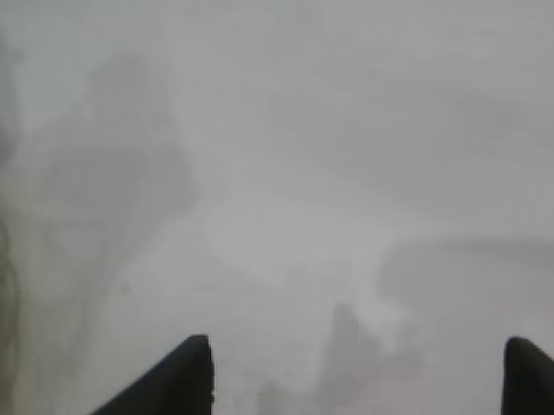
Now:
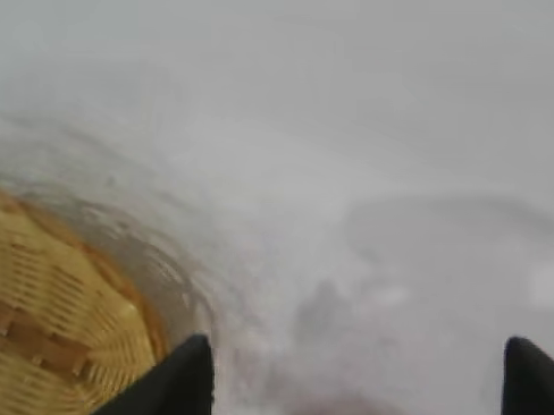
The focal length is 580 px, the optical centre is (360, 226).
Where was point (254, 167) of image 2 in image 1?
[262, 268]
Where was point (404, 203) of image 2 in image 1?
[414, 291]
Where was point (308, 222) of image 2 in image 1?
[319, 320]
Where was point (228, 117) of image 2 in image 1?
[234, 221]
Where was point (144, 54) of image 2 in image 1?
[151, 168]
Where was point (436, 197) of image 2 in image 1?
[446, 283]
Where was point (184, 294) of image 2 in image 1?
hidden
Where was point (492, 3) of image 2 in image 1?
[481, 85]
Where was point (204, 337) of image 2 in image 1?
on the gripper
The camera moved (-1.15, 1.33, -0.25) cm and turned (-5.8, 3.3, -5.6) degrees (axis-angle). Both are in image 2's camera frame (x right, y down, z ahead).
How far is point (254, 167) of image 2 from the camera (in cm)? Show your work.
Match in image 1: (262, 268)
Lens distortion: small
Corrected for the turn = (262, 268) rotated by (5.8, -3.3, 5.6) degrees = (227, 198)
Parallax in y = 198 - 167 = 31 px
Pixels from centre = 198 - 226 = -28 px
Depth = (focal length * move down - pixels from centre * move ahead) / parallax = (580 * 1.33 - (-28) * (-0.25)) / 31 = (771.4 - 7) / 31 = 764.4 / 31 = 24.7 cm
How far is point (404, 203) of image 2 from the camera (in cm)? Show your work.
Match in image 1: (414, 291)
Lens distortion: small
Corrected for the turn = (414, 291) rotated by (5.8, -3.3, 5.6) degrees = (377, 235)
Parallax in y = 235 - 203 = 32 px
Pixels from centre = 235 - 226 = 9 px
Depth = (focal length * move down - pixels from centre * move ahead) / parallax = (580 * 1.33 - 9 * (-0.25)) / 32 = (771.4 - (-2.25)) / 32 = 773.65 / 32 = 24.2 cm
